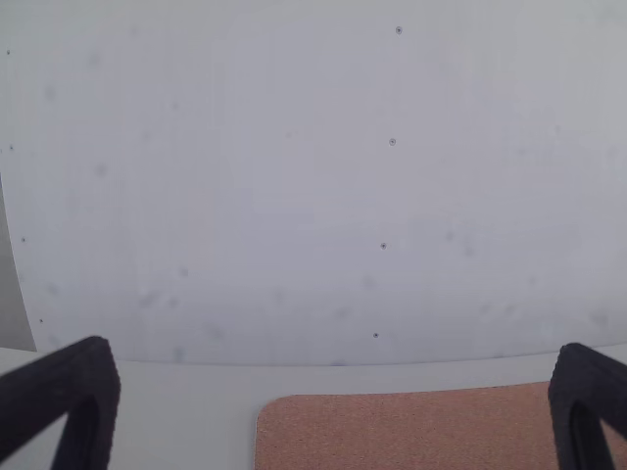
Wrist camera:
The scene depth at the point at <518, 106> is 69.5 cm.
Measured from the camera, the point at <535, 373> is 50.2 cm away.
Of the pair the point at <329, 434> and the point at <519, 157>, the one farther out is the point at <519, 157>.
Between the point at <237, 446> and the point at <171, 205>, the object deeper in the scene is the point at <171, 205>.
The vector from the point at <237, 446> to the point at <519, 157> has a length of 55.0 cm.
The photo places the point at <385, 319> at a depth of 81.6 cm.
